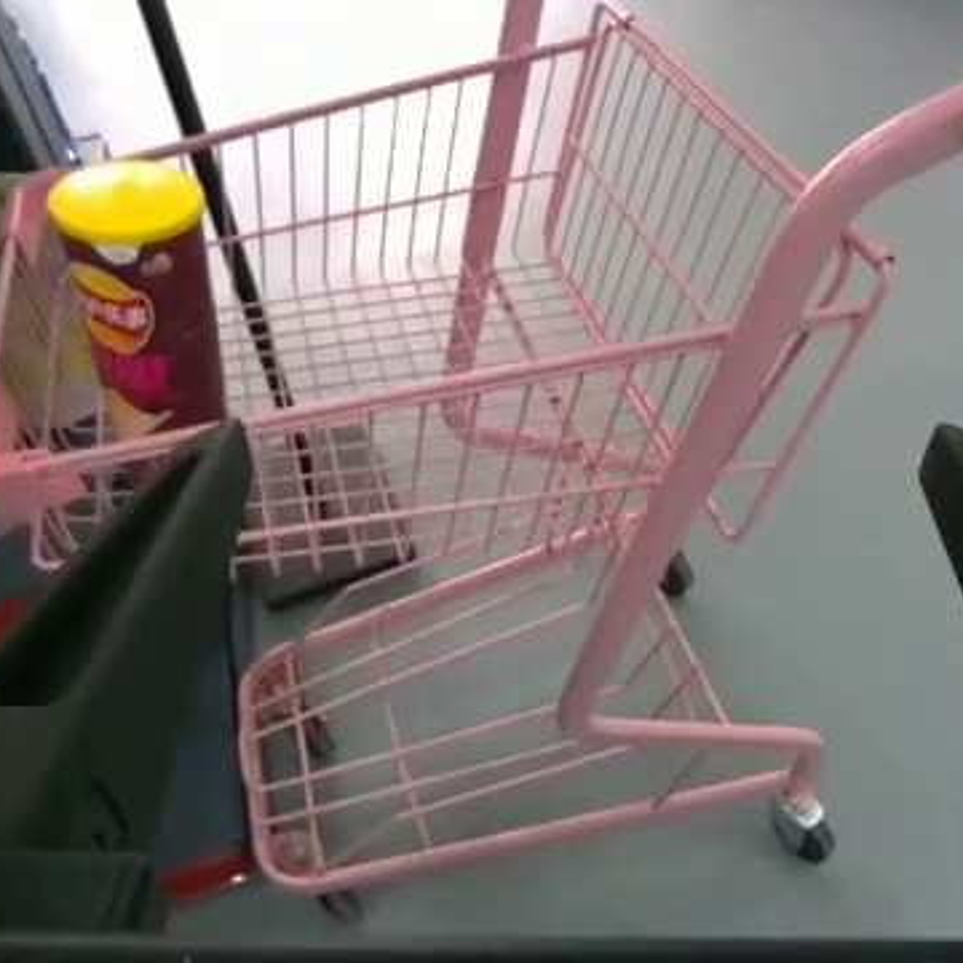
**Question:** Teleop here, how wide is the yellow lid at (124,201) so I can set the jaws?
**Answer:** approx. 6.8 centimeters

